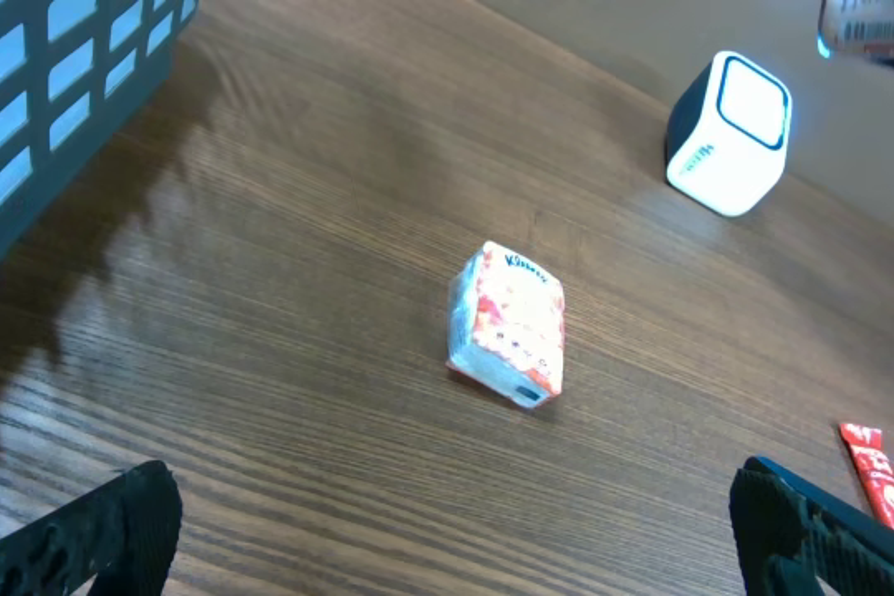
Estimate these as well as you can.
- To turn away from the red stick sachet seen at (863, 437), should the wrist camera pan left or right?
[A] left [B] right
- A
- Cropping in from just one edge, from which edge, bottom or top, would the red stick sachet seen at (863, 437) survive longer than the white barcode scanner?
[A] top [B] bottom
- A
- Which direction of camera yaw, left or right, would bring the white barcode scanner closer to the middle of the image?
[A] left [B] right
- B
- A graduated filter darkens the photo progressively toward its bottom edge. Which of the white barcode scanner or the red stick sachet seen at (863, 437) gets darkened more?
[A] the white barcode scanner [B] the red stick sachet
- B
